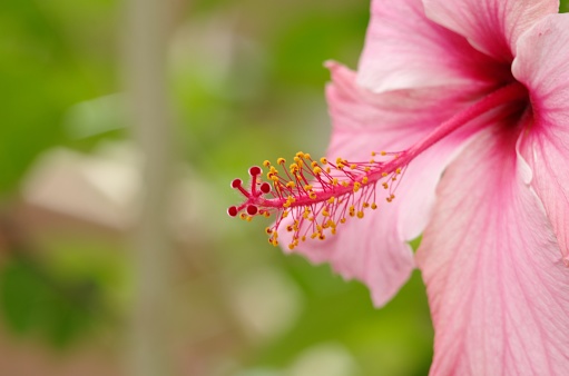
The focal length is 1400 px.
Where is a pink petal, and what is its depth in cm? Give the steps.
Pixel: (415, 190)
Edges: (375, 304), (393, 92)
Size in pixels = sqrt((393 - 375)**2 + (304 - 92)**2) = 213 px
True size ~ 4.6 cm
Depth = focal length * true size / size in pixels = 1400 * 4.6 / 213 = 30.2 cm
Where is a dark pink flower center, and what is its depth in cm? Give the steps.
Pixel: (345, 178)
Edges: (232, 216), (526, 98)
Size in pixels = sqrt((526 - 232)**2 + (216 - 98)**2) = 317 px
True size ~ 6.5 cm
Depth = focal length * true size / size in pixels = 1400 * 6.5 / 317 = 28.7 cm
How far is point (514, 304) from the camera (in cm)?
27.3
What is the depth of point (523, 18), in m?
0.273
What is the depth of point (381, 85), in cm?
30.5
